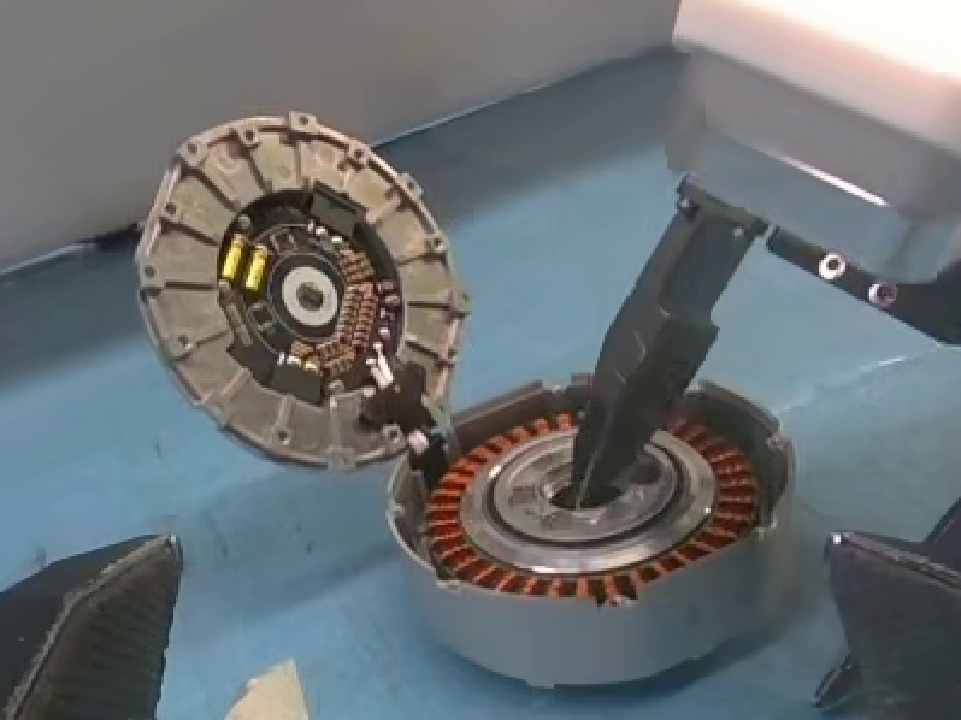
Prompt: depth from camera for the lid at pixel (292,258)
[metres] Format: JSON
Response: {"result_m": 0.244}

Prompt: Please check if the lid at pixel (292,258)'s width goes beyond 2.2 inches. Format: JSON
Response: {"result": true}

